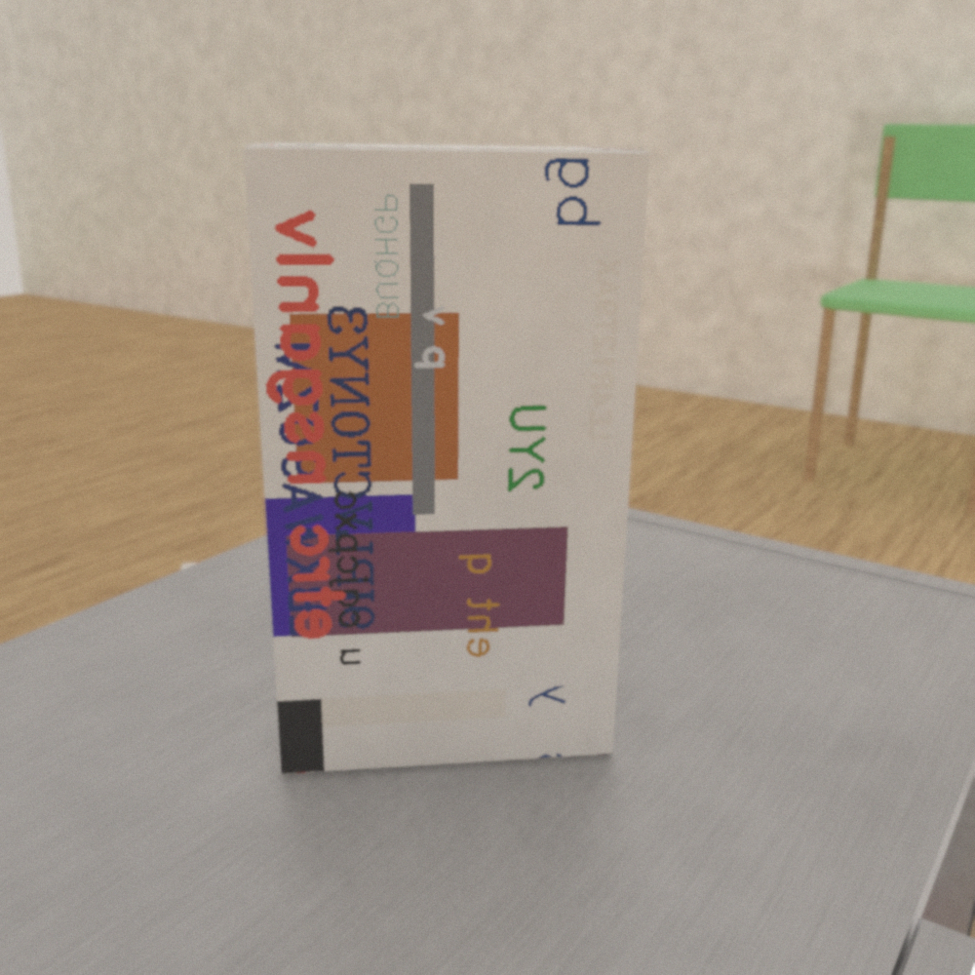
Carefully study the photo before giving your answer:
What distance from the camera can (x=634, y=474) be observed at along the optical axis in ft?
8.520

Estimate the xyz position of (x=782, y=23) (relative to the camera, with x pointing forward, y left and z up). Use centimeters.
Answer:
(298.0, -85.9, 135.0)

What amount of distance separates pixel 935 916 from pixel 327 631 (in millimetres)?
325

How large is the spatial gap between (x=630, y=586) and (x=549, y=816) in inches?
5.87

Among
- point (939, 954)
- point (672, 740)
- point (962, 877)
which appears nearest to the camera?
point (939, 954)

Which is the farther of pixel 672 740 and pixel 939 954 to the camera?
pixel 672 740

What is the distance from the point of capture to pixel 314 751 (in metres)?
0.277

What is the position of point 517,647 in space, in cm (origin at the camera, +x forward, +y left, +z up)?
(27.5, -0.8, -4.3)

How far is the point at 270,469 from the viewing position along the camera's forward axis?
0.821 ft

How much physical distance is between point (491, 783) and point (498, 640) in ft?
0.129

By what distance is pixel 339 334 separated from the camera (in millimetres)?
242

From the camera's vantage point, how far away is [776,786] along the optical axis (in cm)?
27.7

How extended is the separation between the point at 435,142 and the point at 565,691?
3.695 meters

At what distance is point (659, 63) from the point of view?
320.6cm

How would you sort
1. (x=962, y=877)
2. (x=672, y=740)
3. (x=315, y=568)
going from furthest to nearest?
(x=962, y=877)
(x=672, y=740)
(x=315, y=568)

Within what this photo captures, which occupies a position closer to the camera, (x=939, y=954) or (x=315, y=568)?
(x=939, y=954)

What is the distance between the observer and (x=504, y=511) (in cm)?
26.1

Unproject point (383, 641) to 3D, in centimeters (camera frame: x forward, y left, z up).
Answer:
(26.9, 2.7, -4.0)

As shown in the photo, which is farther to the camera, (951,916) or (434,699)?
(951,916)

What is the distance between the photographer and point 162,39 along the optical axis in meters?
4.328

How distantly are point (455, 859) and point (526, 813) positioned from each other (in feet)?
0.083

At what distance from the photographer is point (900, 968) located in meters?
0.218

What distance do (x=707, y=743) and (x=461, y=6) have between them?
3.668 meters
